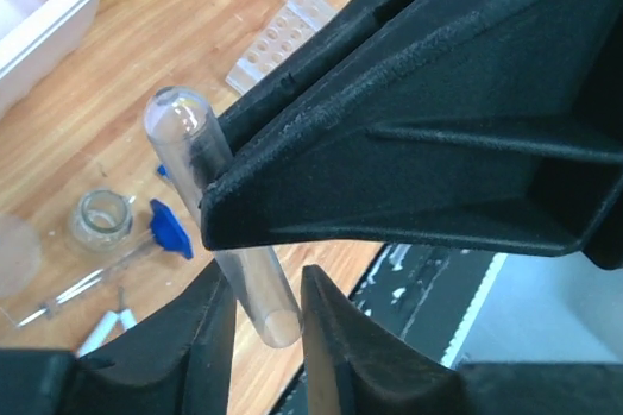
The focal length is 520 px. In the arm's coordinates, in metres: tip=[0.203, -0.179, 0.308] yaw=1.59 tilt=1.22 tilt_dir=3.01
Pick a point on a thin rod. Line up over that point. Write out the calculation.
Thin rod: pixel (77, 291)
Where the gripper would land: (266, 268)
Error right in the image: about -0.043 m
Error up in the image: about 0.029 m, ignoring height (the point only appears below the landing spot because of the viewpoint)
Image right, in the arm's axes = (cos(yaw), sin(yaw)) = (cos(1.59), sin(1.59)) = (-0.019, 1.000)
Image up, in the arm's axes = (-sin(yaw), cos(yaw)) = (-1.000, -0.019)
Move = error right * image right + error up * image up = -0.043 * (-0.019, 1.000) + 0.029 * (-1.000, -0.019) = (-0.028, -0.044) m
Goal = tip + move = (0.203, -0.179) + (-0.028, -0.044) = (0.175, -0.223) m
Length of the move = sqrt((-0.028)^2 + (-0.044)^2) = 0.052 m
Already lined up (within 0.02 m)? 0.052 >= 0.02, so no
